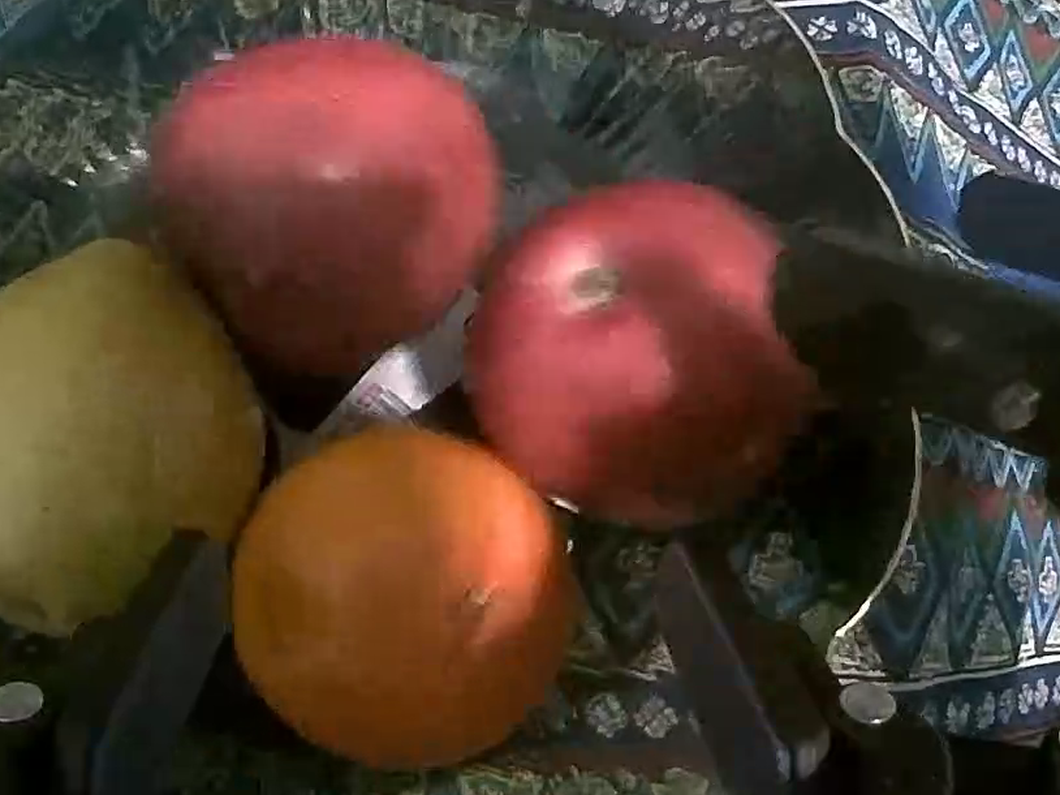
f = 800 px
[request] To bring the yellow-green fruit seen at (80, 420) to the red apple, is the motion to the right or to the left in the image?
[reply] right
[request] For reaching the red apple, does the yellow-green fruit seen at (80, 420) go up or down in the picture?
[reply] up
